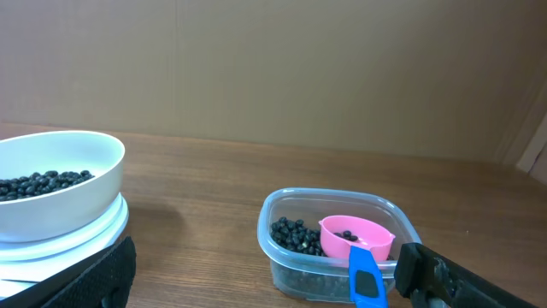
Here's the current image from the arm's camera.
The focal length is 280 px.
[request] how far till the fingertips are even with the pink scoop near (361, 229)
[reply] 18.5 cm.
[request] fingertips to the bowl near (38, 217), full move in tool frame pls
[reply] Left 21.3 cm, down 8.7 cm, forward 13.1 cm.
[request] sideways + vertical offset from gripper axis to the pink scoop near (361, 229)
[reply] Right 10.5 cm, down 14.3 cm.
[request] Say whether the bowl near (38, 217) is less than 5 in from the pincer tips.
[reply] No.
